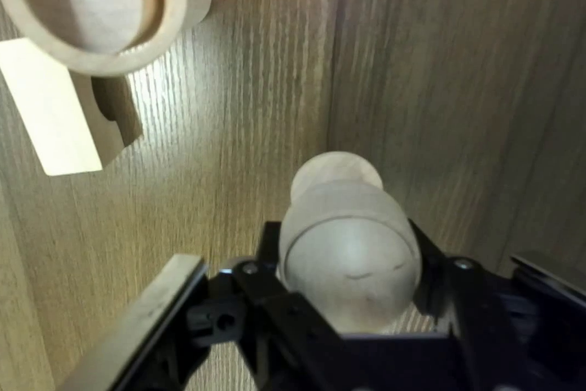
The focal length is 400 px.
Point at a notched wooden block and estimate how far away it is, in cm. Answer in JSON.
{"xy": [75, 138], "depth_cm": 18.2}
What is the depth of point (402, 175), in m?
0.209
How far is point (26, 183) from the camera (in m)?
0.229
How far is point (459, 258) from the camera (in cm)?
12.6
